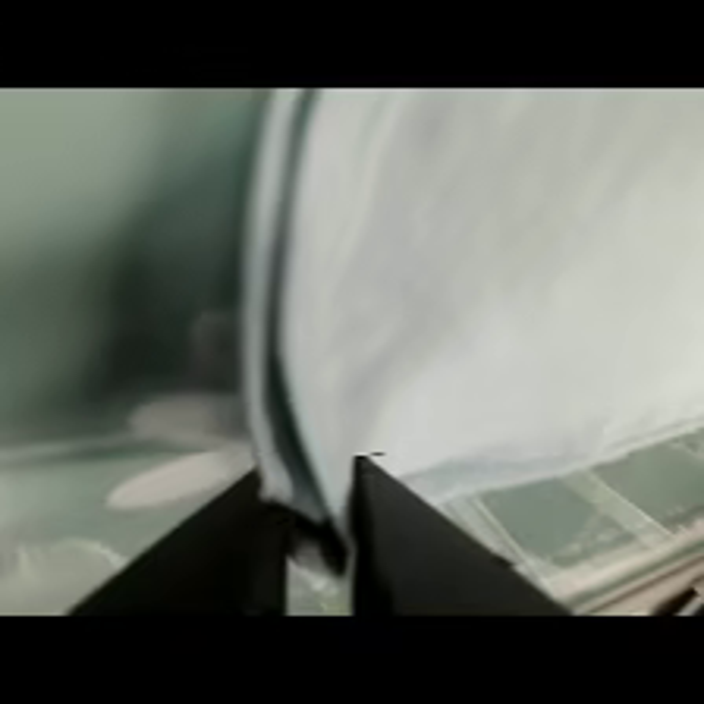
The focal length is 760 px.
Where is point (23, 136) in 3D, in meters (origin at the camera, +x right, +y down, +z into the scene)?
(-0.040, -0.030, 0.100)

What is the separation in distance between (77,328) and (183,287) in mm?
19

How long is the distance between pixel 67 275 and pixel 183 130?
2.9 centimetres

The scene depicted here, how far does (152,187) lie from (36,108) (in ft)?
0.067

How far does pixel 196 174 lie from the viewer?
0.116m

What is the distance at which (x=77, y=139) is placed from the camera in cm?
10.3

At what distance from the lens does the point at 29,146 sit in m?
0.101

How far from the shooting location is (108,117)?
103 millimetres

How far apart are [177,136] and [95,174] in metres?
0.013

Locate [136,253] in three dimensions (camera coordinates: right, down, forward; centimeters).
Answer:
(-3.1, -1.8, 12.0)

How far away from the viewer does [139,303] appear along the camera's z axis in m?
0.127

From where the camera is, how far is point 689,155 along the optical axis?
0.577 feet

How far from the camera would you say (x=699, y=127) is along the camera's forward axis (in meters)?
0.171

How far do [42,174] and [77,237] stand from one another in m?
0.012

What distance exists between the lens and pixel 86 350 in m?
0.129

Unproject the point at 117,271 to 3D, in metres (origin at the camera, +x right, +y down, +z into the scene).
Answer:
(-0.034, -0.015, 0.121)

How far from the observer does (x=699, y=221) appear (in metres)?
0.198
